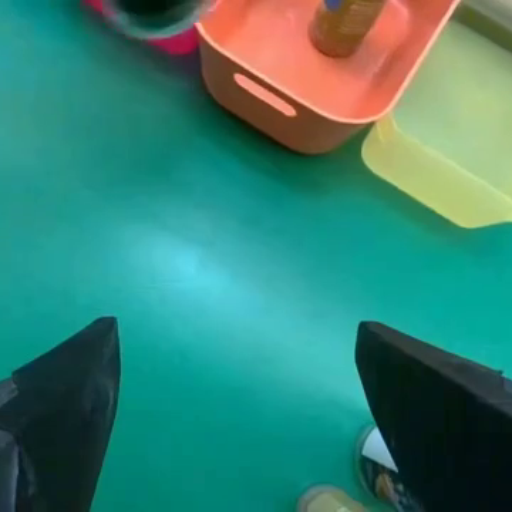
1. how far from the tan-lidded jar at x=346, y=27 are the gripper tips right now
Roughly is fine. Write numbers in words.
twelve inches
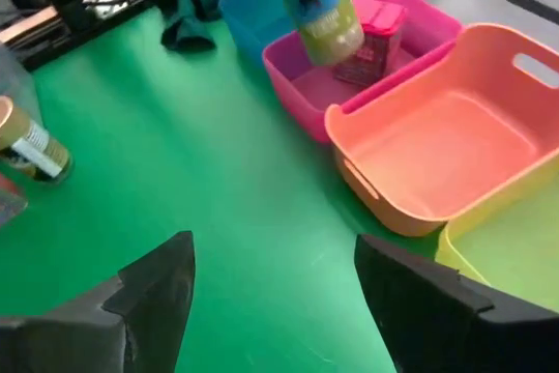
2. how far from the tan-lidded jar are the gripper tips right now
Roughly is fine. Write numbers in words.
fifteen inches
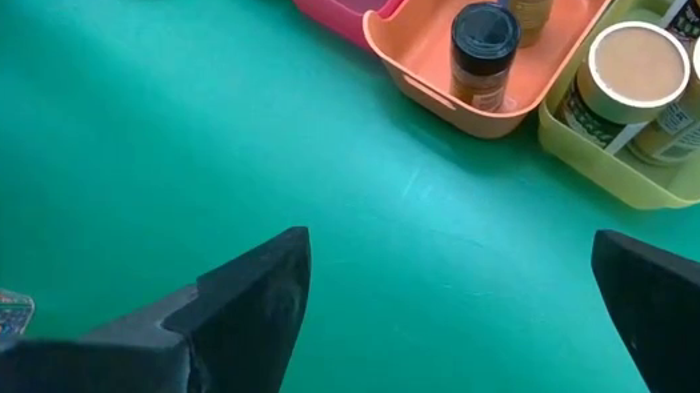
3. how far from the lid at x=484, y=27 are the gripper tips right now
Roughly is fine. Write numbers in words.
eight inches
